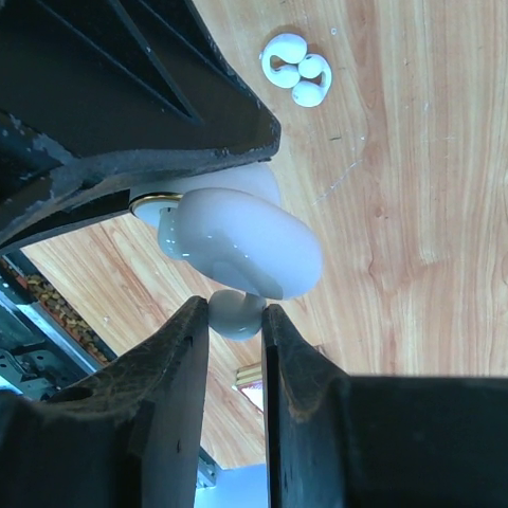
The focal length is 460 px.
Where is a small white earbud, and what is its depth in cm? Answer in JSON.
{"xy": [286, 47], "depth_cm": 23.5}
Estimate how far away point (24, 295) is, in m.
0.382
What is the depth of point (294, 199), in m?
0.317
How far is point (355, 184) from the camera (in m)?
0.310
